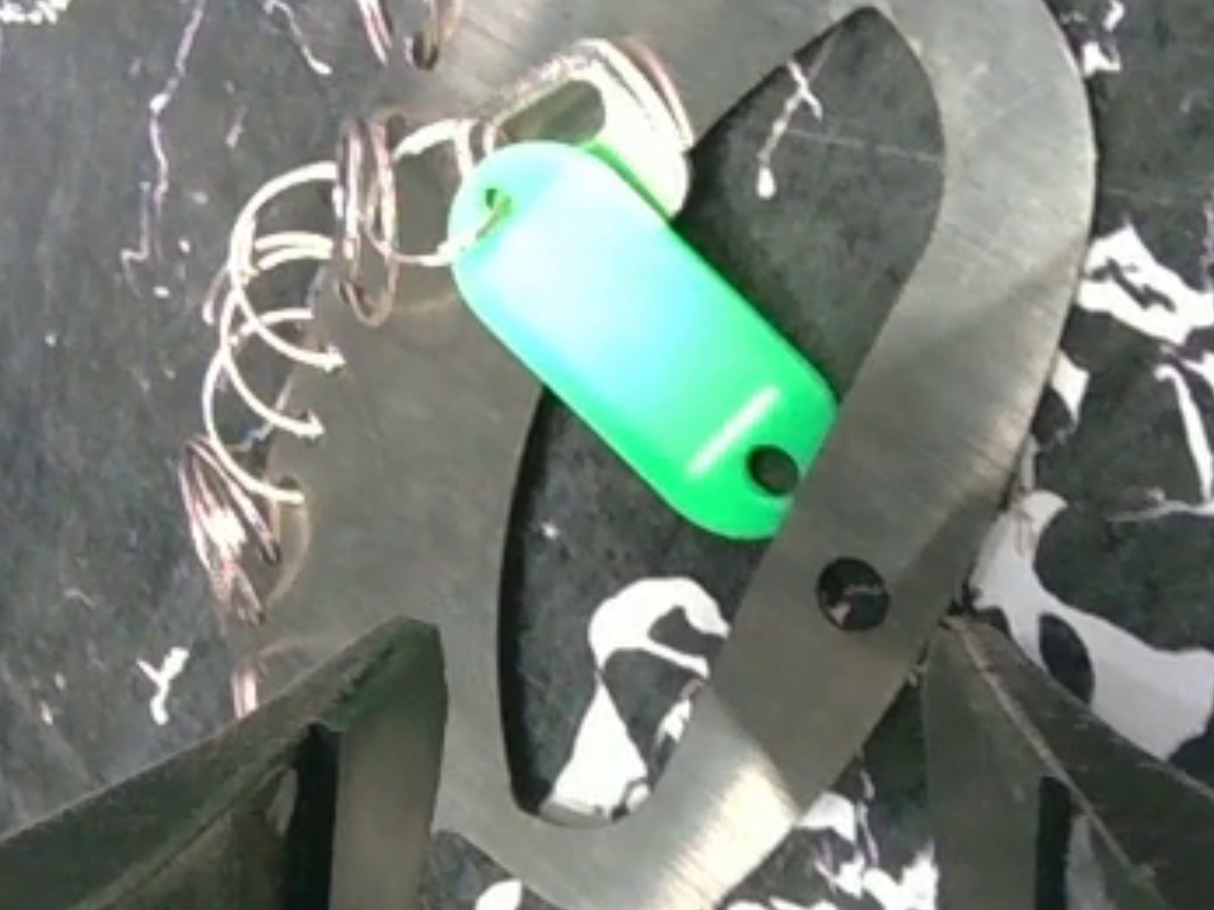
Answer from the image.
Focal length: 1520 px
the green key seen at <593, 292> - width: 2.1 centimeters.
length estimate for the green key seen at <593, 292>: 4.6 centimeters.
